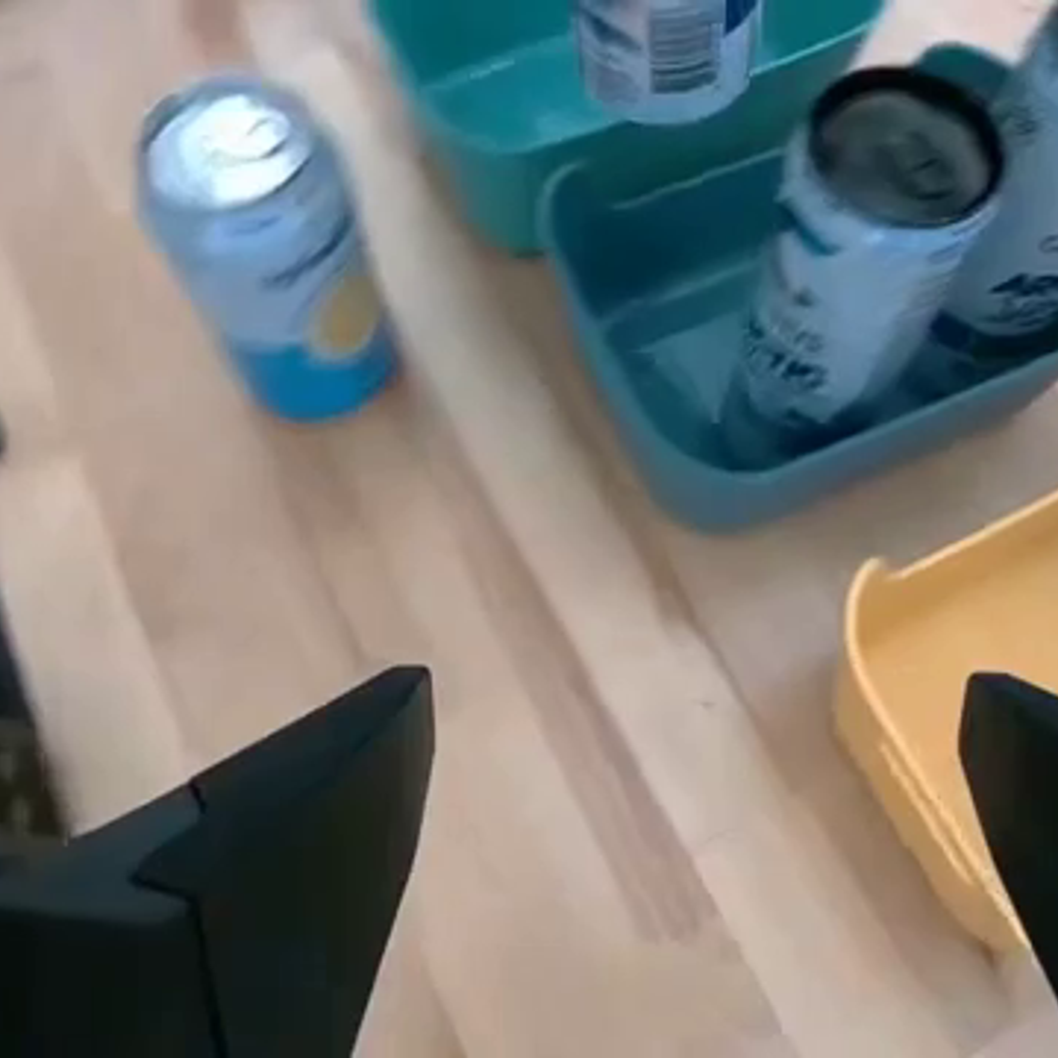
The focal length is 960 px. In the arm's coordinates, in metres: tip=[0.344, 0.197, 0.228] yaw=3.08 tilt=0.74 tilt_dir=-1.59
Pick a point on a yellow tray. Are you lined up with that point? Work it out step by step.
Yellow tray: at (1050, 603)
Spot straight below the gripper: (667, 846)
Gap right in the picture ≈ 0.149 m
Gap up in the picture ≈ 0.089 m
Picture right, in the arm's axes = (cos(yaw), sin(yaw)) = (cos(3.08), sin(3.08)) = (-0.998, 0.062)
Picture up, in the arm's axes = (-sin(yaw), cos(yaw)) = (-0.062, -0.998)
Move = gap right × picture right + gap up × picture up = 0.149 × (-0.998, 0.062) + 0.089 × (-0.062, -0.998) = (-0.154, -0.080) m
Goal = tip + move = (0.344, 0.197) + (-0.154, -0.080) = (0.190, 0.117) m
Distance to move = √((-0.154)² + (-0.080)²) = 0.174 m
Lined up (within 0.02 m)? 0.174 ≥ 0.02, so no
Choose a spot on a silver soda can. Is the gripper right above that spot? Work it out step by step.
Silver soda can: at (891, 160)
Spot straight below the gripper: (667, 846)
Gap right in the picture ≈ 0.059 m
Gap up in the picture ≈ 0.160 m
Picture right, in the arm's axes = (cos(yaw), sin(yaw)) = (cos(3.08), sin(3.08)) = (-0.998, 0.062)
Picture up, in the arm's axes = (-sin(yaw), cos(yaw)) = (-0.062, -0.998)
Move = gap right × picture right + gap up × picture up = 0.059 × (-0.998, 0.062) + 0.160 × (-0.062, -0.998) = (-0.069, -0.156) m
Goal = tip + move = (0.344, 0.197) + (-0.069, -0.156) = (0.275, 0.041) m
Distance to move = √((-0.069)² + (-0.156)²) = 0.171 m
Lined up (within 0.02 m)? 0.171 ≥ 0.02, so no
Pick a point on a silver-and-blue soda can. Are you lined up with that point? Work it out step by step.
Silver-and-blue soda can: at (245, 201)
Spot straight below the gripper: (667, 846)
Gap right in the picture ≈ -0.125 m
Gap up in the picture ≈ 0.174 m
Picture right, in the arm's axes = (cos(yaw), sin(yaw)) = (cos(3.08), sin(3.08)) = (-0.998, 0.062)
Picture up, in the arm's axes = (-sin(yaw), cos(yaw)) = (-0.062, -0.998)
Move = gap right × picture right + gap up × picture up = -0.125 × (-0.998, 0.062) + 0.174 × (-0.062, -0.998) = (0.114, -0.181) m
Goal = tip + move = (0.344, 0.197) + (0.114, -0.181) = (0.458, 0.016) m
Distance to move = √(0.114² + (-0.181)²) = 0.214 m
Lined up (within 0.02 m)? 0.214 ≥ 0.02, so no
